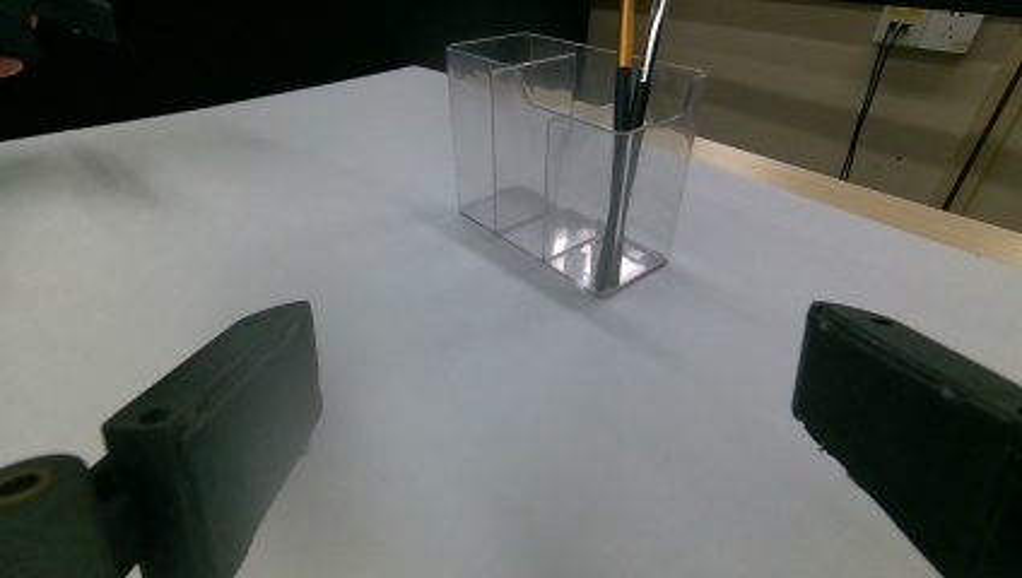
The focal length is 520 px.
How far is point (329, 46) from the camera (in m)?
1.24
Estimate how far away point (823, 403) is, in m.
0.09
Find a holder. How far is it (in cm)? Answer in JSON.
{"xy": [574, 155], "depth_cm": 23.3}
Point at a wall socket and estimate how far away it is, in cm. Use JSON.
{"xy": [924, 27], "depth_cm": 107.2}
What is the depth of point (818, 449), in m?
0.19
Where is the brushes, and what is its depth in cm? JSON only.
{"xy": [625, 145], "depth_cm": 21.4}
